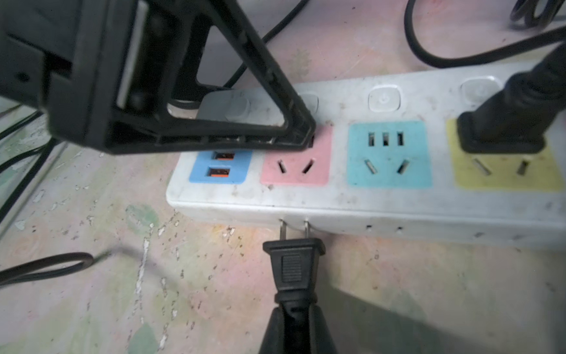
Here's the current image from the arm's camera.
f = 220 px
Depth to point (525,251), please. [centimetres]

9.1 cm

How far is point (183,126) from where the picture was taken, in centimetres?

8.5 cm

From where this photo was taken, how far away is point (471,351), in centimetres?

8.0 cm

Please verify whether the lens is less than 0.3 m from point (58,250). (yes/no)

Yes

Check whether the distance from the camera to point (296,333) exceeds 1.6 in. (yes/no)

Yes

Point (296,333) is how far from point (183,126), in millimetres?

82 mm

